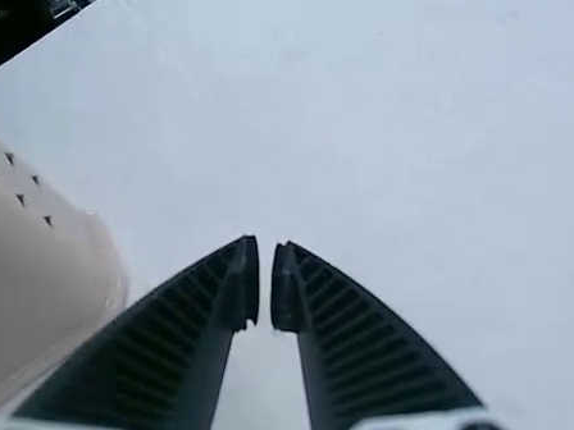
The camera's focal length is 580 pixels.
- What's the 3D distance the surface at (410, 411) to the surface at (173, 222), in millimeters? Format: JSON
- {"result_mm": 195}
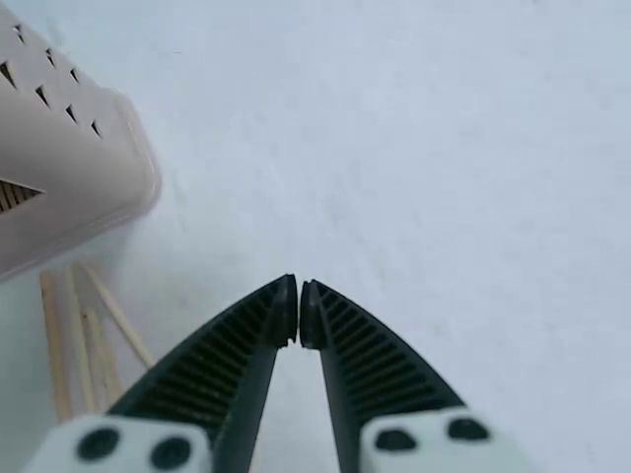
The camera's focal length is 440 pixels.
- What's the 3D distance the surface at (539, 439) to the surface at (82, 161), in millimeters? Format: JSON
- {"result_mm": 225}
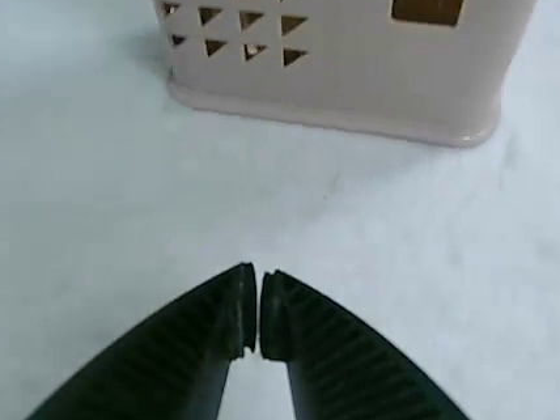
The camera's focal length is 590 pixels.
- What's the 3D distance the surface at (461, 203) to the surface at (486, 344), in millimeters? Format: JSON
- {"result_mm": 55}
